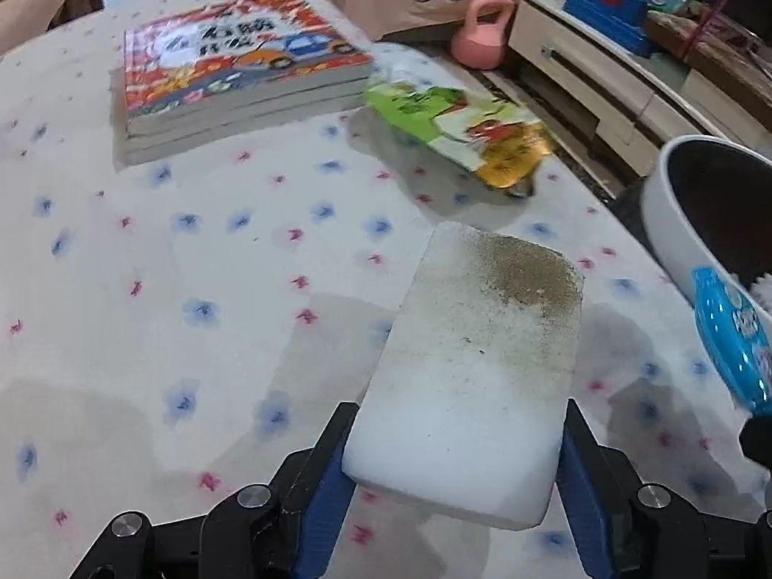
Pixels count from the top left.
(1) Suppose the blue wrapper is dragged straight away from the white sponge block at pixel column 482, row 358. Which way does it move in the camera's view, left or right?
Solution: Right.
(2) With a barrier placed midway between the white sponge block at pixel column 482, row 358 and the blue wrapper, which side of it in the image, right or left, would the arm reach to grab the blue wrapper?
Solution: Right.
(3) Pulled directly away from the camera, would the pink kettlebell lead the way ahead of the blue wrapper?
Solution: Yes.
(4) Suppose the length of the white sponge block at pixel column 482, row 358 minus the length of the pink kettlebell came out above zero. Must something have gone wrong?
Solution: Yes.
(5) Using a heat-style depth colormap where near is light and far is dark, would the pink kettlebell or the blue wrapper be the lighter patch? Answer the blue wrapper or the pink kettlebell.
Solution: The blue wrapper.
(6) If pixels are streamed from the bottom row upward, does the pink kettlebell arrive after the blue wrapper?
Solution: Yes.
